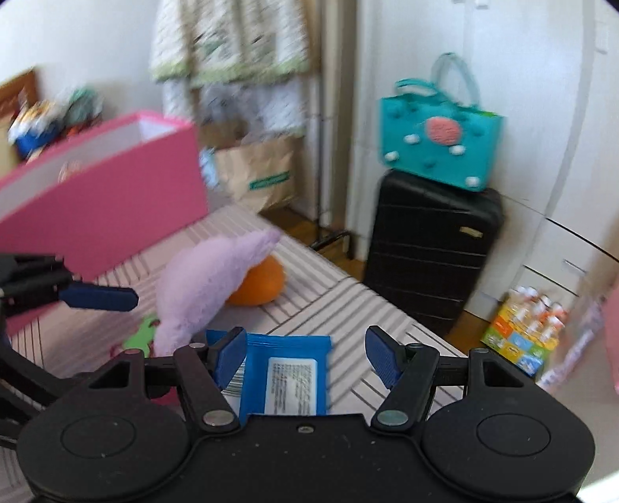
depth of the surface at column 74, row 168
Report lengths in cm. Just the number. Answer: 27.9
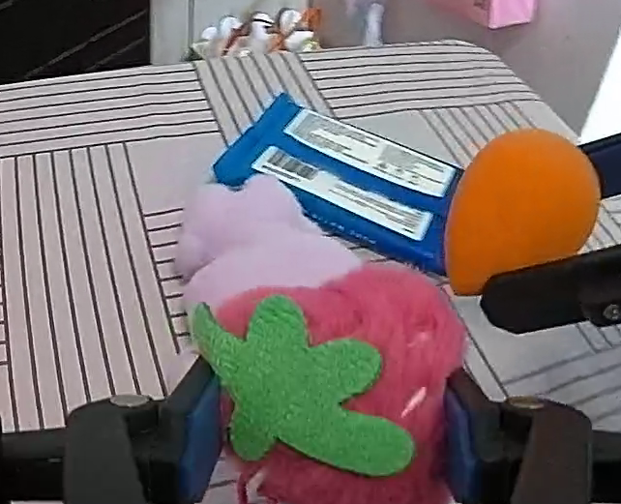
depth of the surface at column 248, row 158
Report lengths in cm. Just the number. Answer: 36.6
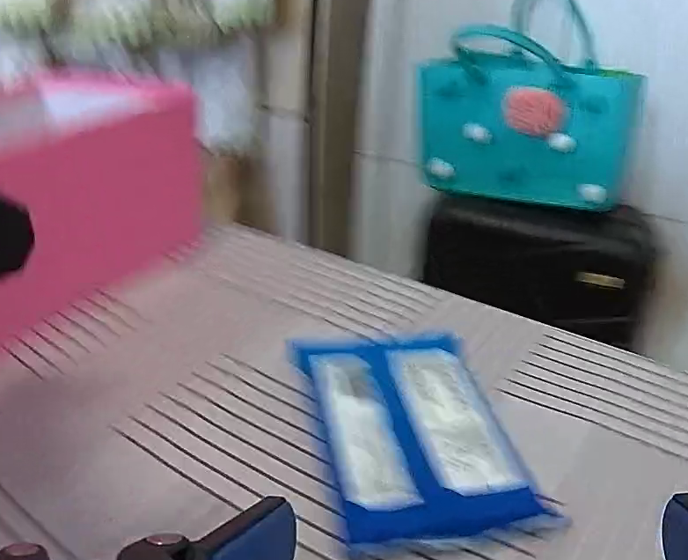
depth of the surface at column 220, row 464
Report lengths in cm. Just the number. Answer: 26.2
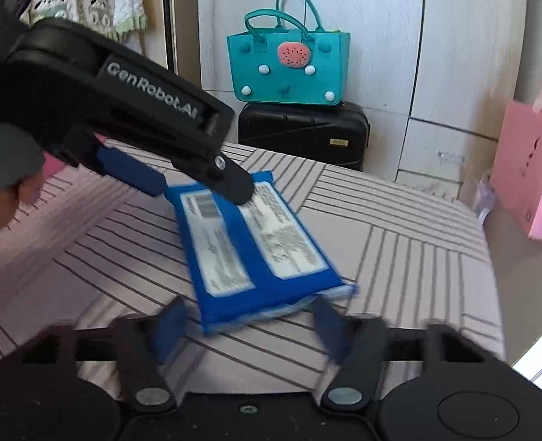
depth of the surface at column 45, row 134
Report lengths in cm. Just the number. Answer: 10.0
